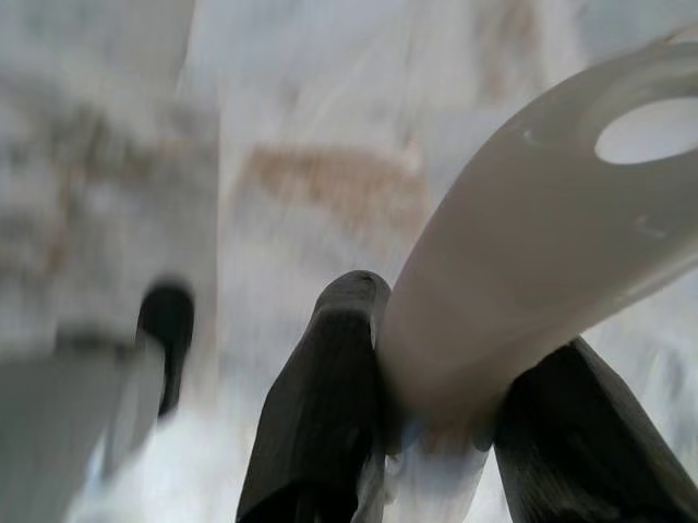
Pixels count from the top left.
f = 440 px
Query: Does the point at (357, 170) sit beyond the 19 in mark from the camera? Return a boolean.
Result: True
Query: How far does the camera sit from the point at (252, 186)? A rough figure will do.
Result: Roughly 26 in
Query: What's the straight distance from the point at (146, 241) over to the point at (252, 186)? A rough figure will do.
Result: Roughly 7 in
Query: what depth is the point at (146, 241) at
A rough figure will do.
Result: Roughly 25 in
